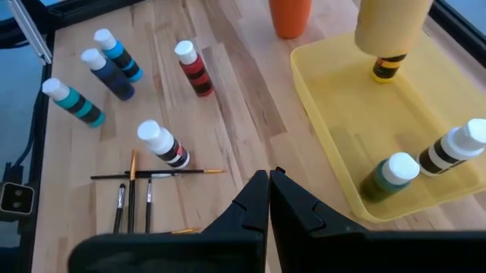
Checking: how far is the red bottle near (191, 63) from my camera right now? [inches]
14.2 inches
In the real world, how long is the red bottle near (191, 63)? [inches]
3.9 inches
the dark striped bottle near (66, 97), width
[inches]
1.2 inches
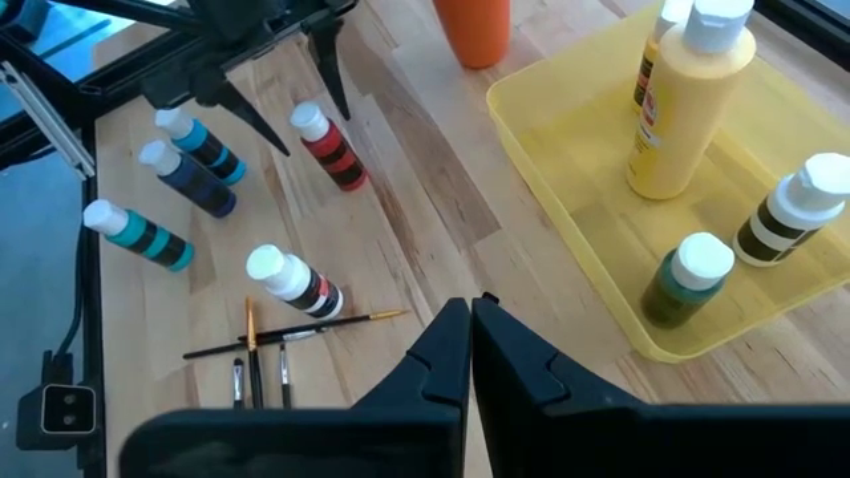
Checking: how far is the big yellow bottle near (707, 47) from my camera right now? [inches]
9.1 inches
